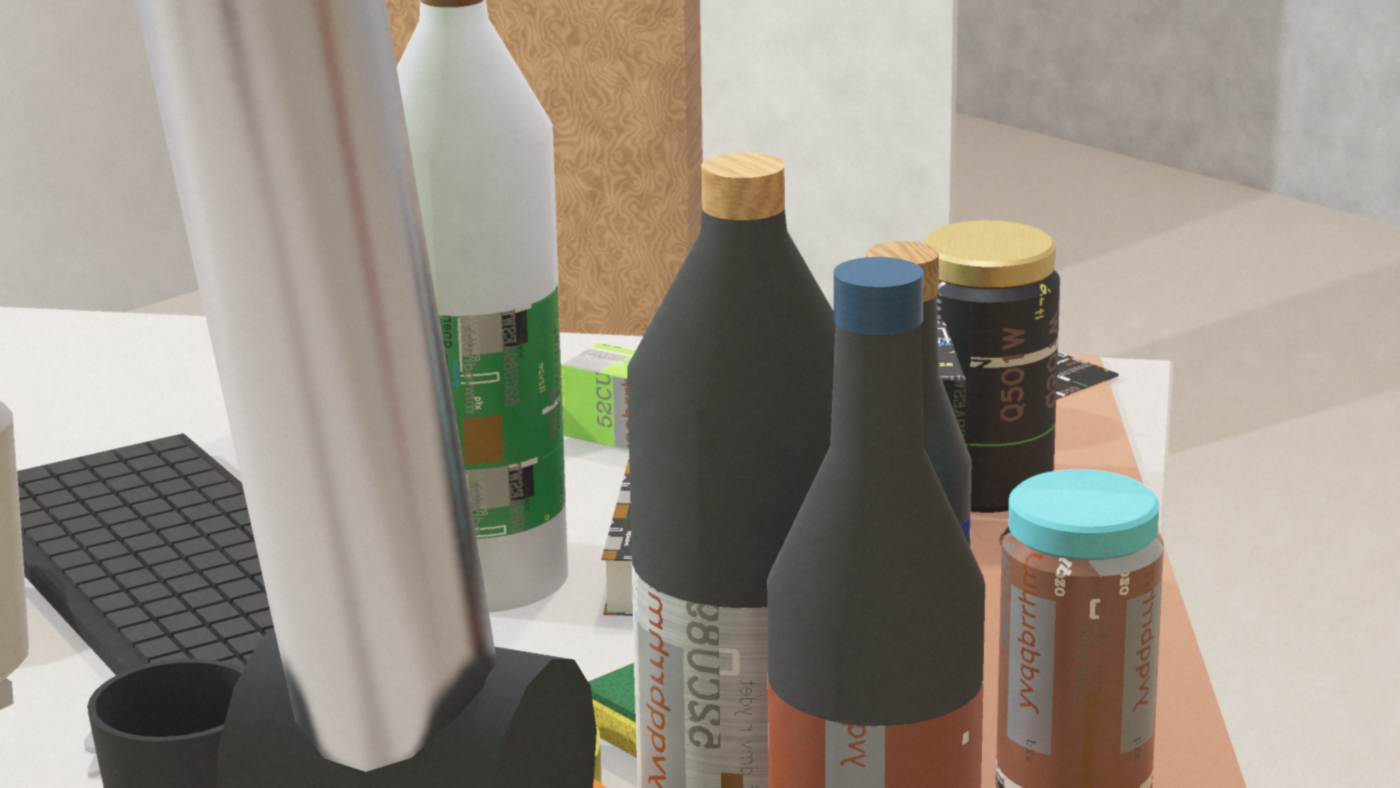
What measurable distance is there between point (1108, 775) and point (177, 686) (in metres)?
0.381

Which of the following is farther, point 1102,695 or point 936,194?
point 936,194

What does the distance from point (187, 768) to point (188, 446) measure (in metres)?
0.525

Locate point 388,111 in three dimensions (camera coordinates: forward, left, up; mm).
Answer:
(809, 86, 78)

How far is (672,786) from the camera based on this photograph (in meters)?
1.112

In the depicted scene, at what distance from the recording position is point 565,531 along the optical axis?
145.0cm

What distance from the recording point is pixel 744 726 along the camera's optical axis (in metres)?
1.089

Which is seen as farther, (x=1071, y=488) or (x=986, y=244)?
(x=986, y=244)

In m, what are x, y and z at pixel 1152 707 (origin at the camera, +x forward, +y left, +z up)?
(1.213, -0.188, -0.130)

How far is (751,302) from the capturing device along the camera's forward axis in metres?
1.046

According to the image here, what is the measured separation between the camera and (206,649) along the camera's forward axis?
1.356m

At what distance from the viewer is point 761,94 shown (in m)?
3.280

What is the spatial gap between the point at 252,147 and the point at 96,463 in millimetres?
804

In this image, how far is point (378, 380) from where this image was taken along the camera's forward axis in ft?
2.750

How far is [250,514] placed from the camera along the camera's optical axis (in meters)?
0.880

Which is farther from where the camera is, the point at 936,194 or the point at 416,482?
the point at 936,194

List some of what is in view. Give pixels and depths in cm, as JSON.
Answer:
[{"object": "jar", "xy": [1002, 349], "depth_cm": 147.9}]

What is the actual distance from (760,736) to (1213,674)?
6.726 feet
